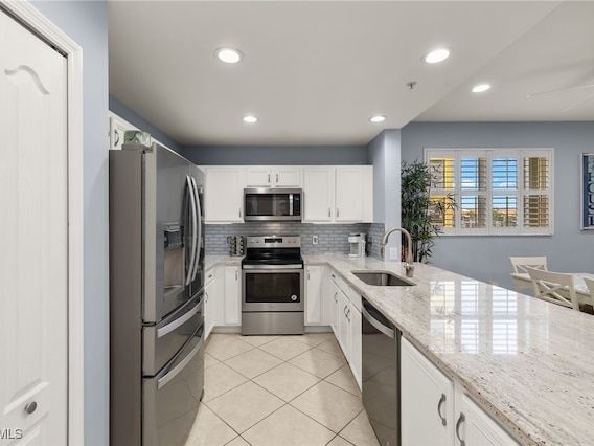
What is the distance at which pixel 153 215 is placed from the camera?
1321mm

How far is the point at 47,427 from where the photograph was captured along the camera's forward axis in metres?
0.95

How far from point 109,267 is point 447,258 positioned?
4187mm

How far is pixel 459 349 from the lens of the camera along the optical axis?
108cm

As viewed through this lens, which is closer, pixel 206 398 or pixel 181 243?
pixel 181 243

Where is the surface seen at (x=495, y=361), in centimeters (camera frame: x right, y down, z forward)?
(69, 49, 99)

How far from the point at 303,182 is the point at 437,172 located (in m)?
1.97

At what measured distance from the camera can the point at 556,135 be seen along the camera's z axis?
4.16 metres

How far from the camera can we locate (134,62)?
181cm

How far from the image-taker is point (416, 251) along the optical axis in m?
3.72

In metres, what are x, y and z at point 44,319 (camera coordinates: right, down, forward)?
(-0.92, 0.35, 0.94)

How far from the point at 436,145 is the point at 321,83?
2.65m

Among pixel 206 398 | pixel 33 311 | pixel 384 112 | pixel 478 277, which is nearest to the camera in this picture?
pixel 33 311

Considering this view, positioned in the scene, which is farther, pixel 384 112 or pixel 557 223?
pixel 557 223

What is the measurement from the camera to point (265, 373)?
2611 millimetres

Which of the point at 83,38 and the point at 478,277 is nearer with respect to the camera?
the point at 83,38

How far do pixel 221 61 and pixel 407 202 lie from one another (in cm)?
285

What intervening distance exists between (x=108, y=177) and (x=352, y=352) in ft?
7.17

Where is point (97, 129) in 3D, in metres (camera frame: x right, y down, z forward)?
(-0.92, -0.43, 1.21)

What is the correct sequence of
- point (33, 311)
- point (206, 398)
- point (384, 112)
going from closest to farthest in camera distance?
point (33, 311), point (206, 398), point (384, 112)

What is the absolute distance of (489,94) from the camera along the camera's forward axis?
314cm

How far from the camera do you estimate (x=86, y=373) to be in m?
1.12

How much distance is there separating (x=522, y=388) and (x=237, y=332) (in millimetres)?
3270
